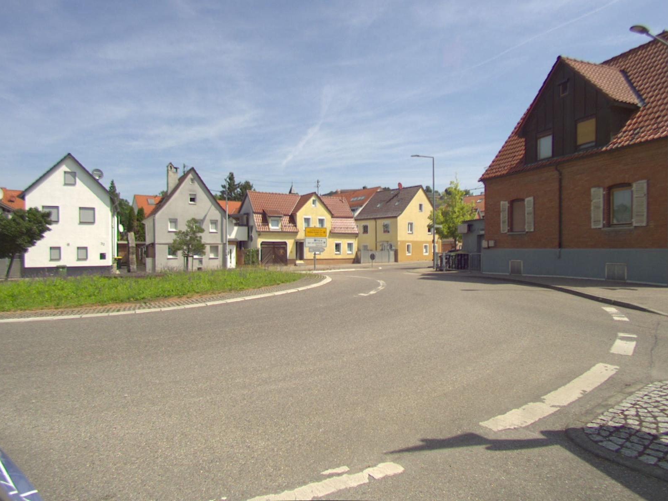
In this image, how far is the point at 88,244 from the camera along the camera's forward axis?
31.9 metres

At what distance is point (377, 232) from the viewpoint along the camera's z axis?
51.8 m

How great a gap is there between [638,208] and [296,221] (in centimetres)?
3190

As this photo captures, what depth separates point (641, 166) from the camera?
14.3 meters

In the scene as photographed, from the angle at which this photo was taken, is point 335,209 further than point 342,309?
Yes

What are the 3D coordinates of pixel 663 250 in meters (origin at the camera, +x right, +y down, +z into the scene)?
(10.63, 0.01, 13.69)

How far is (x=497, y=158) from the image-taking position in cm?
2163

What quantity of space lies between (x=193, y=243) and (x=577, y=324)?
1301 inches

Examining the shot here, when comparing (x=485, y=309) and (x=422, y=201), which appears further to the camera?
(x=422, y=201)

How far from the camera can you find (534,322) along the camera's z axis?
7.30 meters

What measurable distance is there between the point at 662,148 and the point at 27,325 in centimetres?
1801

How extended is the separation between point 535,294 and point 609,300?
5.72 ft

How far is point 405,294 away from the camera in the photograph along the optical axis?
11216mm

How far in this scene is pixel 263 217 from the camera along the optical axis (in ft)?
136

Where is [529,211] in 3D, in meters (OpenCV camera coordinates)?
(8.73, -1.69, 18.80)

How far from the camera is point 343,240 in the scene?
46237mm

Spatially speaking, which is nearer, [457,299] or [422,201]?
[457,299]

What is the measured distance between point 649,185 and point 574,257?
12.1 ft

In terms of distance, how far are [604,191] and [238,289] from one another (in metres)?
13.6

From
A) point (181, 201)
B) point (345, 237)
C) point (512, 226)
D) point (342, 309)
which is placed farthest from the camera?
point (345, 237)

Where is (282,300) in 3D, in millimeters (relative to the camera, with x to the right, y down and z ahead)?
(-1224, 1138, 9714)

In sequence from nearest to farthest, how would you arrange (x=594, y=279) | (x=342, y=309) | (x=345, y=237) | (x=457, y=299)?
1. (x=342, y=309)
2. (x=457, y=299)
3. (x=594, y=279)
4. (x=345, y=237)

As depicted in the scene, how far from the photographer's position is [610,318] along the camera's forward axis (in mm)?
7770
